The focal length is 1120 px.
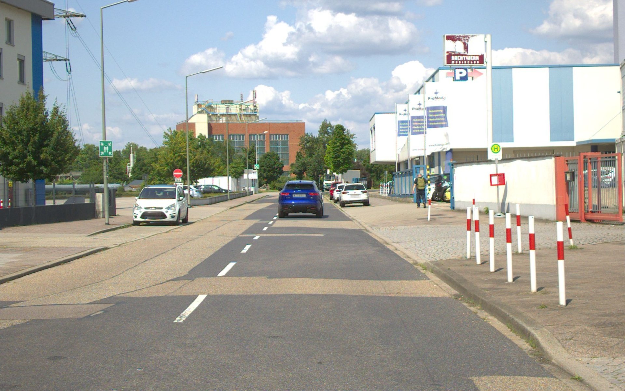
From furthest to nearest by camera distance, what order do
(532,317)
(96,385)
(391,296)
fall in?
(391,296)
(532,317)
(96,385)

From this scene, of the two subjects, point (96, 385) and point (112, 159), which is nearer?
point (96, 385)

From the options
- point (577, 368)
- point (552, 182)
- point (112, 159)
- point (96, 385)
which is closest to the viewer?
point (96, 385)

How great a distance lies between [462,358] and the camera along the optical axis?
1025 centimetres

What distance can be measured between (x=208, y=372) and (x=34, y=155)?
41145mm

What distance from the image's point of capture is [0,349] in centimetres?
1097

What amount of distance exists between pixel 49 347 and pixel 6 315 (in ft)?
11.7

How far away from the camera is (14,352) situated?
10.9 metres

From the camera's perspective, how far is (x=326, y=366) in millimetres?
9675

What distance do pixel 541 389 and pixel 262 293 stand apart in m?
8.10

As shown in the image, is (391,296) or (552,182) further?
(552,182)

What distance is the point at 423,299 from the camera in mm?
15578

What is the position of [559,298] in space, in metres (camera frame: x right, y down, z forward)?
(3.15, 1.34, 14.13)

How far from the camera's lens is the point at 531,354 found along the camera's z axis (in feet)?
35.2

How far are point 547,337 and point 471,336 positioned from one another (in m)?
1.12

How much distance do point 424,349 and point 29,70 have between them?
57693mm

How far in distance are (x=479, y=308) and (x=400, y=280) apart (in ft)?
13.1

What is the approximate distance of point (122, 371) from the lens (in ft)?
31.7

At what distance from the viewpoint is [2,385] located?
9.00 m

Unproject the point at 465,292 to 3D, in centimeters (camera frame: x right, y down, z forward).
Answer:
(219, 141, 1574)

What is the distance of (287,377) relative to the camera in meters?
9.20

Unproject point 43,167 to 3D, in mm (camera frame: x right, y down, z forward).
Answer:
(-11750, -1056, 49149)

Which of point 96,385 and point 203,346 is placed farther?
point 203,346
